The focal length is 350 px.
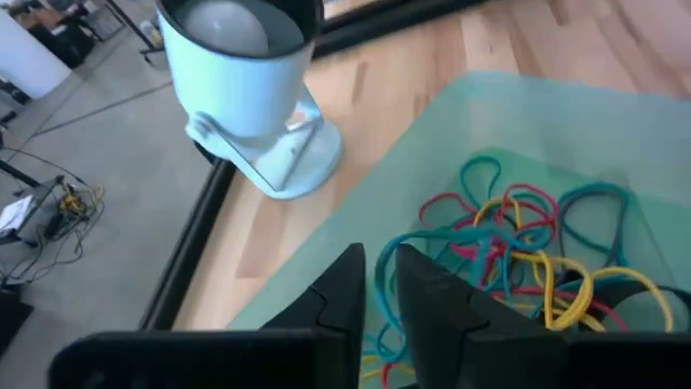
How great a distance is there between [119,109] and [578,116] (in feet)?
12.893

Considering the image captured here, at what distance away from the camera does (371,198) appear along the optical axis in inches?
11.91

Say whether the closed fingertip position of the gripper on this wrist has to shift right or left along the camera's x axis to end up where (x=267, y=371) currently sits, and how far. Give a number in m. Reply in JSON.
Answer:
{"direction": "left", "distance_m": 0.018}

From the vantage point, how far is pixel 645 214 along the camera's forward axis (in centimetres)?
20.8

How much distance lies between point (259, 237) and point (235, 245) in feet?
0.087

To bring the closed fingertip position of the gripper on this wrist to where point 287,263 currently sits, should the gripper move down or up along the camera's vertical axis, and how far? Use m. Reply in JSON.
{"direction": "down", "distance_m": 0.036}

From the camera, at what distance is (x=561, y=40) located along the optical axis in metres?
0.326

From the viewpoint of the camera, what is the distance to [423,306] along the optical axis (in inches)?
3.05

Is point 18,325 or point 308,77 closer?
point 308,77

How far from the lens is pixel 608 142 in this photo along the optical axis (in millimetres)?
246

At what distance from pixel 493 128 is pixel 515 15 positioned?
0.190 meters

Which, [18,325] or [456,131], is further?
[18,325]

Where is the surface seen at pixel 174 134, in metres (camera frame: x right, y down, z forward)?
(-1.268, -0.461, 2.530)

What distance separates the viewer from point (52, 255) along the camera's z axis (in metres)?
2.164

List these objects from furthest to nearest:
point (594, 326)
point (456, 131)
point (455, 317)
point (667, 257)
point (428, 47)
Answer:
1. point (428, 47)
2. point (456, 131)
3. point (667, 257)
4. point (594, 326)
5. point (455, 317)

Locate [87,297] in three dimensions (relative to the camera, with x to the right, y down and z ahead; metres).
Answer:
(-1.347, 0.514, 1.787)

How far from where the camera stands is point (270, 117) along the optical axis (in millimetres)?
275

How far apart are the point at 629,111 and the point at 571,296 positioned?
6.65 inches

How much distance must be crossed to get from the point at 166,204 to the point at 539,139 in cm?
212.6

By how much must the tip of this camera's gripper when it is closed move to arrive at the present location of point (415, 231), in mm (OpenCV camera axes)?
(40, 6, 155)

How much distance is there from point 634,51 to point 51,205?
3185 mm

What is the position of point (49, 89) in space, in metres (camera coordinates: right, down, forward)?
(-3.600, -1.308, 4.156)

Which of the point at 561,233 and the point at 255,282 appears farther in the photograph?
the point at 255,282

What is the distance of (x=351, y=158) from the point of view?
34.7 centimetres

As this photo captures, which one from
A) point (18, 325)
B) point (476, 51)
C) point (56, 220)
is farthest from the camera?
point (56, 220)

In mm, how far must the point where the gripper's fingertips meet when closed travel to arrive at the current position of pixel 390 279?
144

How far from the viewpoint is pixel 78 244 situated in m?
2.128
